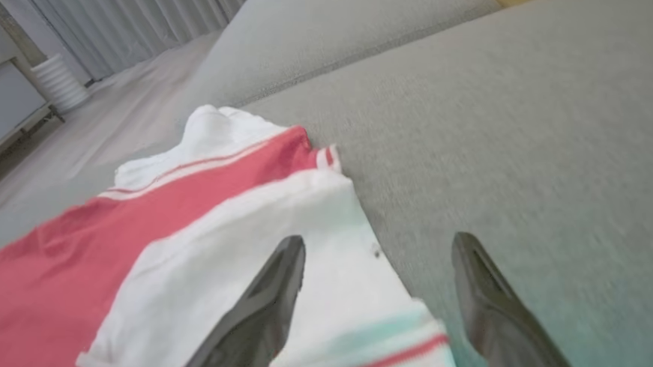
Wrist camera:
Prompt: Tell me the distance from the viewpoint to pixel (191, 186). Measure in inches.
Response: Depth: 9.8 in.

Prompt: From the viewpoint of this shot, is pixel (561, 246) under 3 in away? Yes or no?
Response: no

Prompt: What depth would a depth sensor at the camera report for pixel (367, 128) in inches?
Response: That's 9.7 in.

Prompt: Less than 100 in between the lens and pixel (135, 68)? Yes or no?
Response: no

Prompt: Tell me: pixel (262, 189) or pixel (141, 190), which is nearer the camera?
Response: Going with pixel (262, 189).

